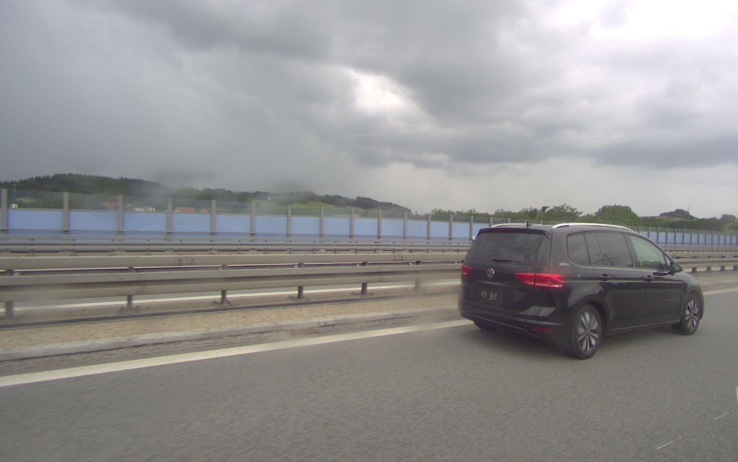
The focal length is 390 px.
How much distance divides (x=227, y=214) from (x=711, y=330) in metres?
19.7

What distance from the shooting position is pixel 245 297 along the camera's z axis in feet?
22.6

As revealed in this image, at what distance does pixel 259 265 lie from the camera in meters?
6.66

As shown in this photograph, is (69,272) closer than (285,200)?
Yes

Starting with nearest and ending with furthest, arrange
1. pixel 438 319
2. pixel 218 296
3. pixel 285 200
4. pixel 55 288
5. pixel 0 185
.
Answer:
pixel 438 319
pixel 55 288
pixel 218 296
pixel 0 185
pixel 285 200

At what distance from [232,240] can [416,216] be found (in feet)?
40.8

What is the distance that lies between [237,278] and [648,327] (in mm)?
6818

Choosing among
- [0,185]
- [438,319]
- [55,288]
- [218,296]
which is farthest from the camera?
[0,185]

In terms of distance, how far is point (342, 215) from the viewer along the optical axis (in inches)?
944

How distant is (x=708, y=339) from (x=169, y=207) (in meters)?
20.2

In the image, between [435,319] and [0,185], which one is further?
[0,185]

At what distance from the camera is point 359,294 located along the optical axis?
340 centimetres

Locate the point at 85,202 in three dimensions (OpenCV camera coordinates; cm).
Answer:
(-1268, -120, 1773)

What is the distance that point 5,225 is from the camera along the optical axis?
16446 mm

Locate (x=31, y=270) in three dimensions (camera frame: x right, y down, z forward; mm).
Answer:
(-4766, 534, 5605)

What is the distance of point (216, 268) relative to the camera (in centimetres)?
615

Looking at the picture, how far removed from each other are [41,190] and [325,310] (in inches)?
770

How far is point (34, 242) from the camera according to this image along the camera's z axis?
15746 mm

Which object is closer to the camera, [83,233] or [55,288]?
[55,288]

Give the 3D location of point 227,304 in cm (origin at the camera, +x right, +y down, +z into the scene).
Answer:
(-227, 114, 634)

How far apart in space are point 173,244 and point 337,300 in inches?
667

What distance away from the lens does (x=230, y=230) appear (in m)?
20.8

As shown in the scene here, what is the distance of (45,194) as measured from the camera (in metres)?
17.0
